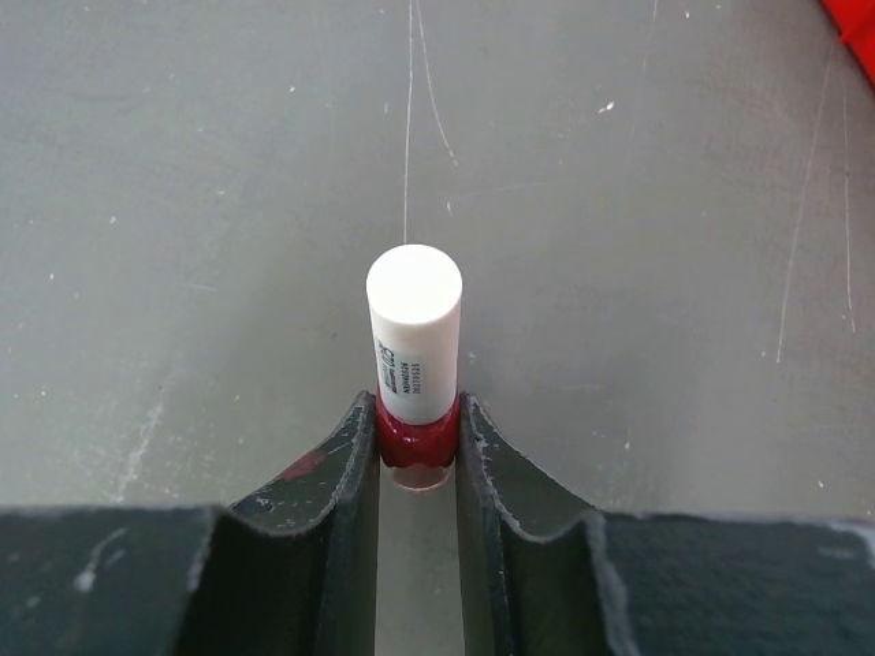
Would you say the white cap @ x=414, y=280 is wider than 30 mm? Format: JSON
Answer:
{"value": false}
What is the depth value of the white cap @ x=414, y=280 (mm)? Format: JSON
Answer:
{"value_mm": 84}
